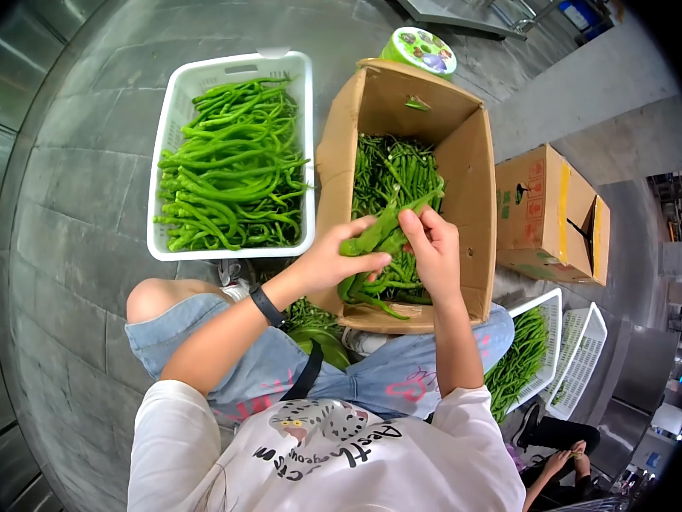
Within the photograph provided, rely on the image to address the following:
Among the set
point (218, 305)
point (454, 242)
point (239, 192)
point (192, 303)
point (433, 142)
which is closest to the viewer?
point (454, 242)

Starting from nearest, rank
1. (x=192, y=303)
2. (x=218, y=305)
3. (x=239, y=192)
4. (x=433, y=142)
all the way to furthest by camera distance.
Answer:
(x=192, y=303)
(x=218, y=305)
(x=239, y=192)
(x=433, y=142)

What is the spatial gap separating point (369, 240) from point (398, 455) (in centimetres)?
24.3

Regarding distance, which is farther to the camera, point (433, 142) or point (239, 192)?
point (433, 142)

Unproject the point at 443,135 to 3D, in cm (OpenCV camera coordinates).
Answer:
(30.2, -34.8, 66.3)

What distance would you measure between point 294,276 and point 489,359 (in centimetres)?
46.1

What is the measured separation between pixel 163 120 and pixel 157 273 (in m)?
0.489

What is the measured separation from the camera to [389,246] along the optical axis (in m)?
0.281

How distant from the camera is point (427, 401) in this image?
44.7 centimetres

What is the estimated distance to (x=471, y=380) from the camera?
32.6cm

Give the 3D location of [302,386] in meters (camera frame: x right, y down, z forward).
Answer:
(-0.067, 0.236, 0.426)

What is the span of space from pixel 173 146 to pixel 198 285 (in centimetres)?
42.1

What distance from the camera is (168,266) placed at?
2.344 ft

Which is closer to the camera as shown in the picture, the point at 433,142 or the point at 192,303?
the point at 192,303

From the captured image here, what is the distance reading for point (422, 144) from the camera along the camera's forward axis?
2.481 ft

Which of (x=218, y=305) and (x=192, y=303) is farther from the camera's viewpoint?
(x=218, y=305)

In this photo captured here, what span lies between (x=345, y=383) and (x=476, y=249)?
0.407 metres

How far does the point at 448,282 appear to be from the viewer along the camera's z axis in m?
0.267

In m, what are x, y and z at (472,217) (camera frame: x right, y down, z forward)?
(0.317, -0.092, 0.570)

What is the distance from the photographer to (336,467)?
20.2 centimetres

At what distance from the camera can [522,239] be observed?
58.8cm

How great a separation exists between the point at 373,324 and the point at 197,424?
1.057 ft

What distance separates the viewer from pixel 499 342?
0.469 meters
